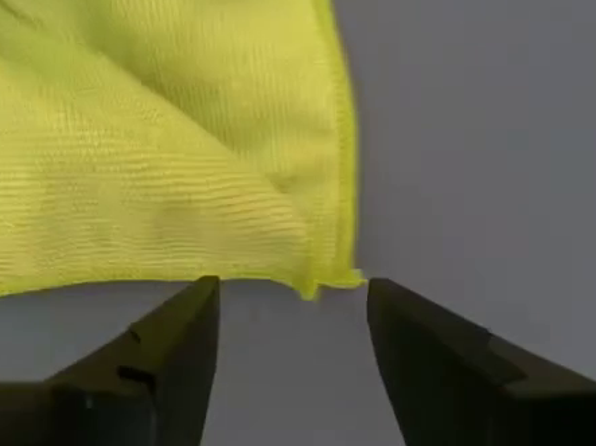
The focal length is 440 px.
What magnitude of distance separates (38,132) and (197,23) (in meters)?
0.05

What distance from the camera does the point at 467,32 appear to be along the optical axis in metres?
0.14

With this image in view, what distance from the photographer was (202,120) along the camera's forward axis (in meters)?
0.12

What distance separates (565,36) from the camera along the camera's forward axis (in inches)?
5.73

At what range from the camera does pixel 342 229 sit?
12.1 cm

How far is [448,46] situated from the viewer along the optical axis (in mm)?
144

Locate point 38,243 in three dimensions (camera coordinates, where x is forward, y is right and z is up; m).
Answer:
(0.106, -0.067, -0.005)

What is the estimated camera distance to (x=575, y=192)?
0.14 m

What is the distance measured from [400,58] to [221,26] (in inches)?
2.30

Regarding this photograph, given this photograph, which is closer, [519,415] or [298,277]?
[519,415]

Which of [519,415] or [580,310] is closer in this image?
[519,415]

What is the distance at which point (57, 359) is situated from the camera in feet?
0.43

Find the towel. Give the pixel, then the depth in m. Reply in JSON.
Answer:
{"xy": [88, 153], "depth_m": 0.099}

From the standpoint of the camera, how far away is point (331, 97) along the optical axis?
0.12m

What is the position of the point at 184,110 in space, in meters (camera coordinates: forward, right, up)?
(0.120, -0.032, 0.032)

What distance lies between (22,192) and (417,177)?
4.43 inches

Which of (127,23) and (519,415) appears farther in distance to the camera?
(127,23)

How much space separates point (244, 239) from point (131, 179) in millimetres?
32
